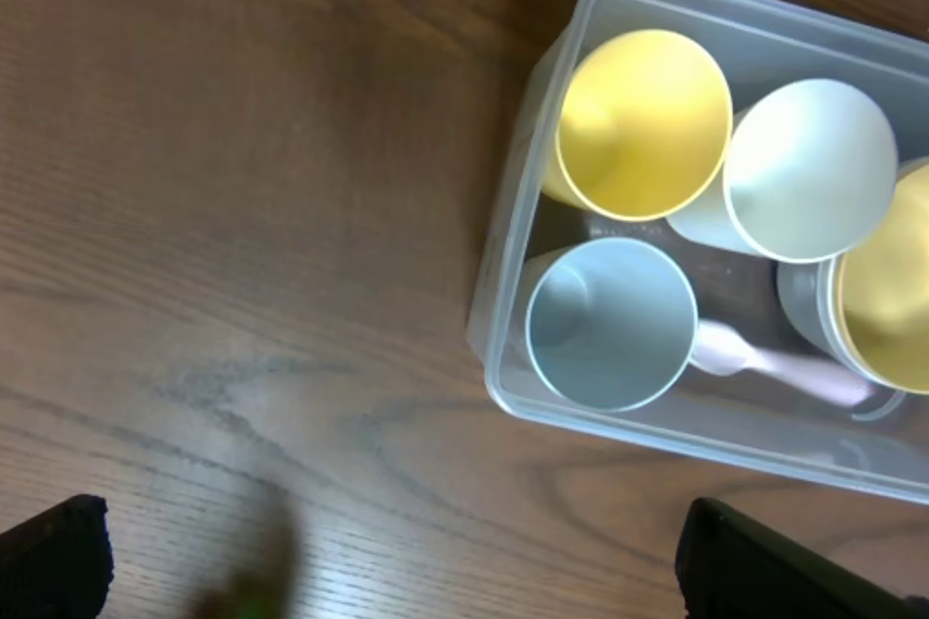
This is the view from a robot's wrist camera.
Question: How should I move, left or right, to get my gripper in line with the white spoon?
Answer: right

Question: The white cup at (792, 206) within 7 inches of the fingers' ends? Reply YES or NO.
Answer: NO.

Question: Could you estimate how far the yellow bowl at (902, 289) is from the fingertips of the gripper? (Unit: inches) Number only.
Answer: 14.9

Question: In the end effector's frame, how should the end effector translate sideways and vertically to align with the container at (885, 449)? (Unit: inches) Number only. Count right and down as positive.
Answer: 12.4, 6.5

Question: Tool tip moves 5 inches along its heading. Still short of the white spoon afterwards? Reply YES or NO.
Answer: YES.

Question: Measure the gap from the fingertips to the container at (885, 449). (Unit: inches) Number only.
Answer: 16.6

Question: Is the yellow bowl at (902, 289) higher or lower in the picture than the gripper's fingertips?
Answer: Higher.

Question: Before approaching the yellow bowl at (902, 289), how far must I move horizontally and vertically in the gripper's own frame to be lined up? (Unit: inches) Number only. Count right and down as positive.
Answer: 11.5, 2.3

